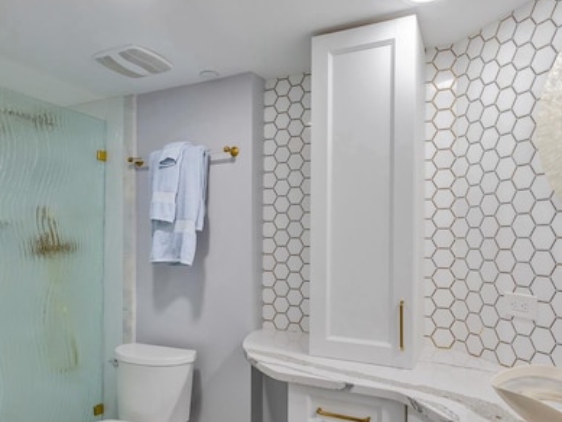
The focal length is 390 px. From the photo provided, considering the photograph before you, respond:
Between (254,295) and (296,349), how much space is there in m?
0.40

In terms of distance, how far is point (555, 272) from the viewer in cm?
129

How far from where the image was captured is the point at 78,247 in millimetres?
2192

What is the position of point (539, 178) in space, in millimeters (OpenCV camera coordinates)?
(875, -105, 1341)

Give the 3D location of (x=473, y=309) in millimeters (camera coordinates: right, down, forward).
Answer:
(763, 398, 1539)

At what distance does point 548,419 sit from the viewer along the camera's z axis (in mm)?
803

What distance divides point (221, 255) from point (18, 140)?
111 cm

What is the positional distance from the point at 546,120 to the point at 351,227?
725mm

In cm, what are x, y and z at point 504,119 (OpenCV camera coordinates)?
(82, -33, 147)

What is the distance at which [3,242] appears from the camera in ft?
5.96

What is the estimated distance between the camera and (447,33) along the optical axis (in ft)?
5.32

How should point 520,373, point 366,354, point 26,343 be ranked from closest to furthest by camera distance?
1. point 520,373
2. point 366,354
3. point 26,343

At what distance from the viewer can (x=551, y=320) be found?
1285 mm

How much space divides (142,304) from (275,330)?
2.66 feet

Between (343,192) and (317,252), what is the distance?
25cm

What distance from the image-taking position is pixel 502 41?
1504 millimetres

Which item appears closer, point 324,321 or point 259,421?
point 324,321

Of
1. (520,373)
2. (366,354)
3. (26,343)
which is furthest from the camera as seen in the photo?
(26,343)

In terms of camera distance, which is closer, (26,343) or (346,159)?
(346,159)

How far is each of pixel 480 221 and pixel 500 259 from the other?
16 centimetres

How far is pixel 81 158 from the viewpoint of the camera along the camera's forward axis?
88.1 inches

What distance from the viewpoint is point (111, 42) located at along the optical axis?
5.64 feet
